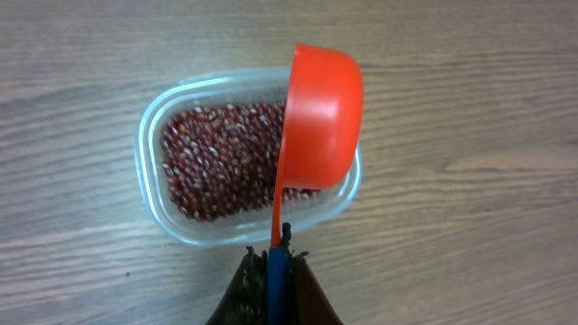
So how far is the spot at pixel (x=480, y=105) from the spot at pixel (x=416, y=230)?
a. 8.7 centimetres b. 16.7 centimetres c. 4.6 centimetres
b. 16.7 centimetres
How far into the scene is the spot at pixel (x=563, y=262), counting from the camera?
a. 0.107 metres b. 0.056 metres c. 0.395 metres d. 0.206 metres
c. 0.395 metres
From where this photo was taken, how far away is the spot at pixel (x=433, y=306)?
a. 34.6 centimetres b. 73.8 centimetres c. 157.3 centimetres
a. 34.6 centimetres
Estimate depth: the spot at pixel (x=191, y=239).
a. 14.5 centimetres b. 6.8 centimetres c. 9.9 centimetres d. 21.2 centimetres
d. 21.2 centimetres
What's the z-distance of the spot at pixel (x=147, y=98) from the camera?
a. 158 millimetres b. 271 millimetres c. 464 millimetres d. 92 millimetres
b. 271 millimetres
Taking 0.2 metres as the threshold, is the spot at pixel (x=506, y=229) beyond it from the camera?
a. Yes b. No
a. Yes
